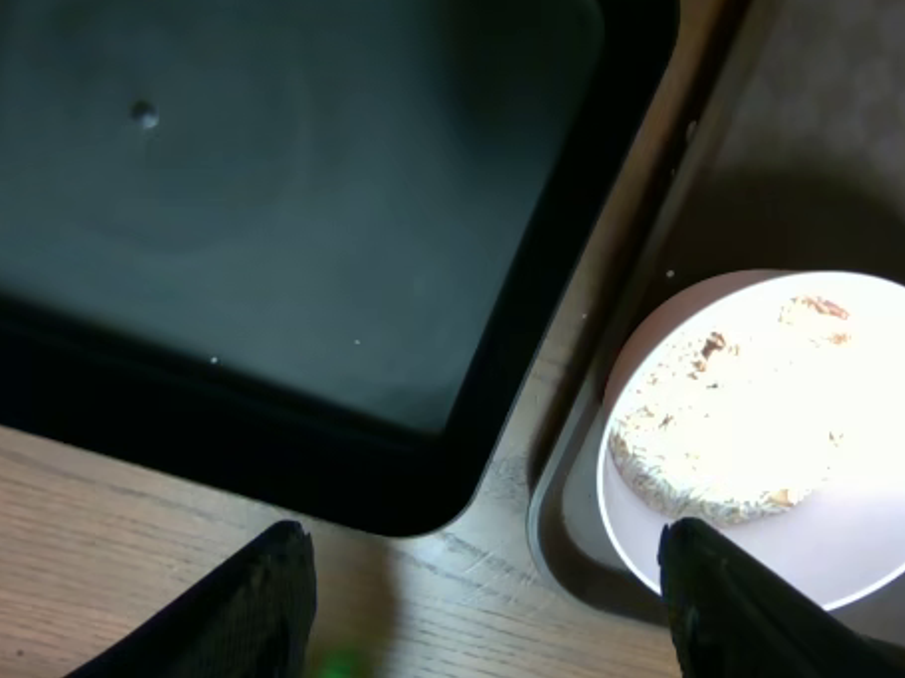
Determine if the end effector, advanced 10 in along its pointing direction, would still be short of the black tray located at (180,327). (yes/no) Answer: no
Side of the white bowl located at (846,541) with respect to the end effector: left or right? Answer: right
Can you see if the black tray located at (180,327) is left of the fingertips? (yes/no) Answer: yes
From the fingertips, how far forward (along the gripper axis) is the white bowl? I need it in inches. Digits only. Answer: 4.0
